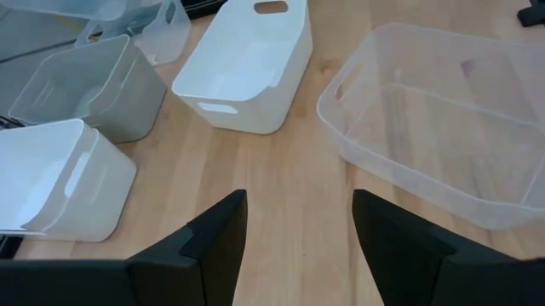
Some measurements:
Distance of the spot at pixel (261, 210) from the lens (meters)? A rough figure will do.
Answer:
0.32 meters
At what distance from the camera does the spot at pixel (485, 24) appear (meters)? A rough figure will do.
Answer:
0.35 meters
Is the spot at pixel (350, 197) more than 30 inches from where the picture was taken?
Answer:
no
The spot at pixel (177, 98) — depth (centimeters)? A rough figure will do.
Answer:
48 centimeters
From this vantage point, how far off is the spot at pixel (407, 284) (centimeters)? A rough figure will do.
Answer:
7 centimeters
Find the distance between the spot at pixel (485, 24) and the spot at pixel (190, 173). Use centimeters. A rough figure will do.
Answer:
43 centimeters
